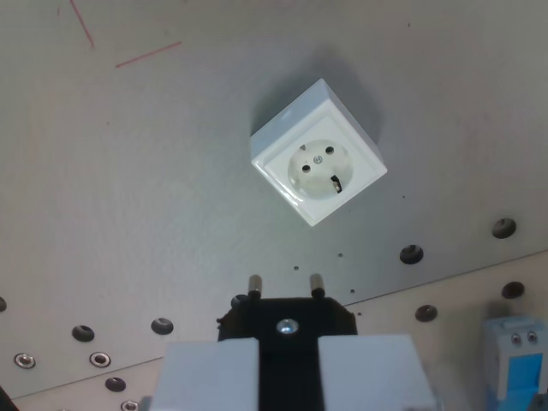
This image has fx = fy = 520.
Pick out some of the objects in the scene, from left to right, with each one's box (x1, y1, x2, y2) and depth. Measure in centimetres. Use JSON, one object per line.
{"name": "white power socket", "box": [251, 80, 387, 226], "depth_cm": 32.1}
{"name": "blue and white device", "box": [483, 316, 548, 411], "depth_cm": 39.6}

